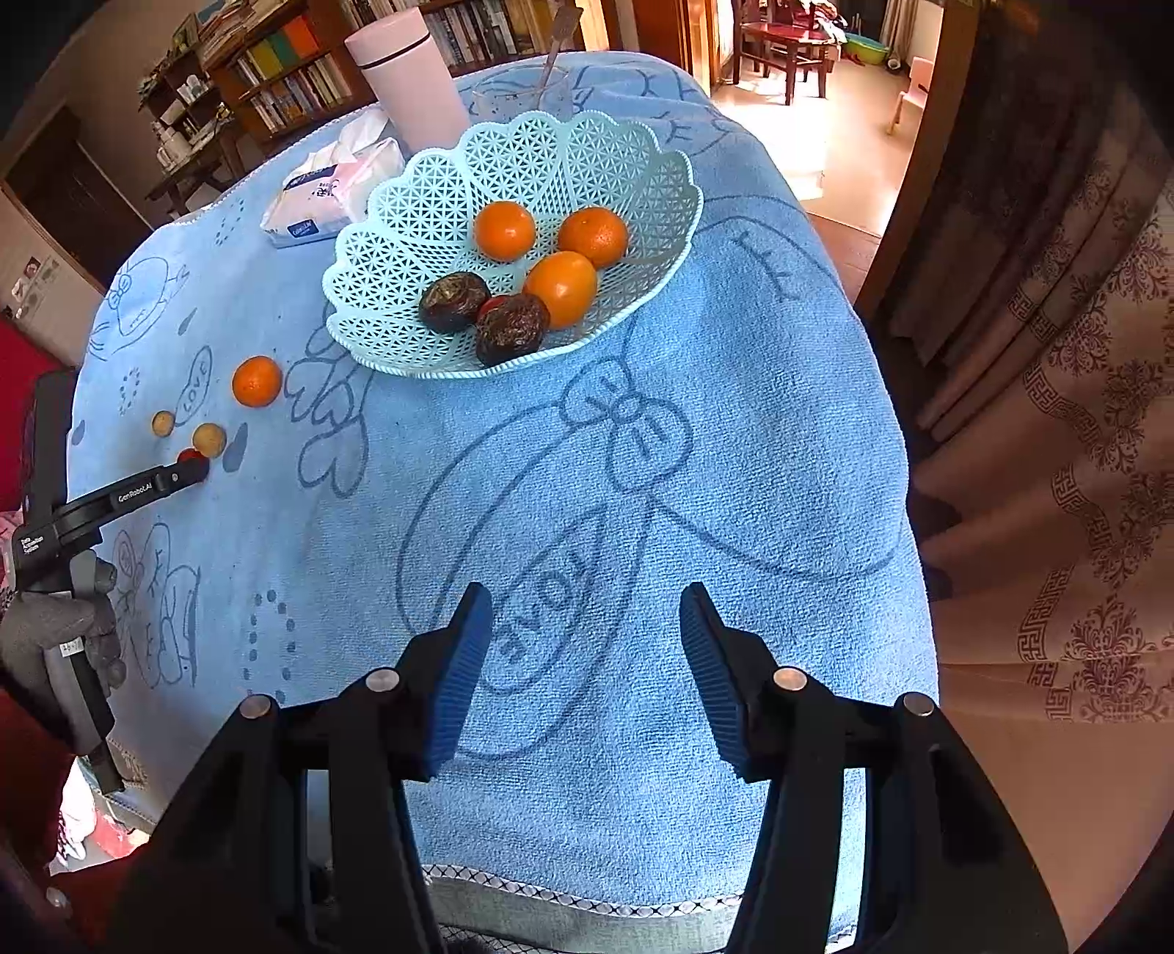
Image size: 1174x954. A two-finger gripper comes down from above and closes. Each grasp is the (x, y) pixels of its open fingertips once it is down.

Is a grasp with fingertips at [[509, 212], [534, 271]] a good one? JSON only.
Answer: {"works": true}

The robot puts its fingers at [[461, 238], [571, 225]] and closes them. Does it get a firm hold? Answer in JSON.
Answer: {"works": true}

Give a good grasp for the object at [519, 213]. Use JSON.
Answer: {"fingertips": [[466, 263], [553, 227]]}

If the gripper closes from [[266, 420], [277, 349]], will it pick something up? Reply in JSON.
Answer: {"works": true}

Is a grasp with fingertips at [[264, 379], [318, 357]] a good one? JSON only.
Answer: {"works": false, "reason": "finger_hits_object"}

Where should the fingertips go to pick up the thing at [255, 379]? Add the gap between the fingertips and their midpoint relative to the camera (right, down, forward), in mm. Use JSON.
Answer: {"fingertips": [[243, 422], [285, 350]], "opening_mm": 61, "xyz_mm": [-229, -69, 262]}

